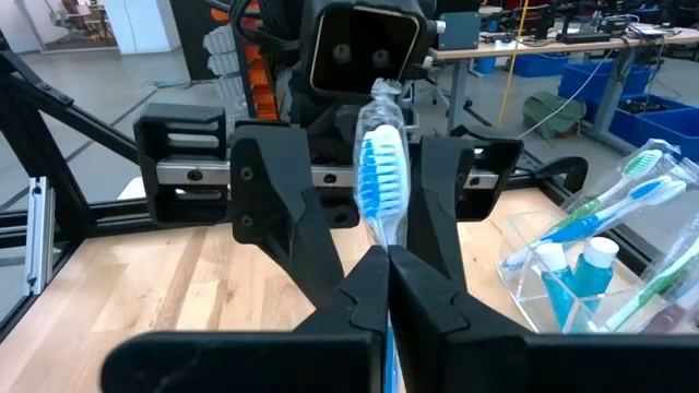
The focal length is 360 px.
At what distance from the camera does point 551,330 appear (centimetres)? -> About 35.5 centimetres
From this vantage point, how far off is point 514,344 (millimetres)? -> About 37 millimetres
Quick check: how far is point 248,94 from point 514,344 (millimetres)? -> About 2606 millimetres
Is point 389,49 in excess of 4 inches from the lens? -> Yes
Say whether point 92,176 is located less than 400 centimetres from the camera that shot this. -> Yes
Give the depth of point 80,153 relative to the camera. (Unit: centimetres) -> About 276.8 centimetres
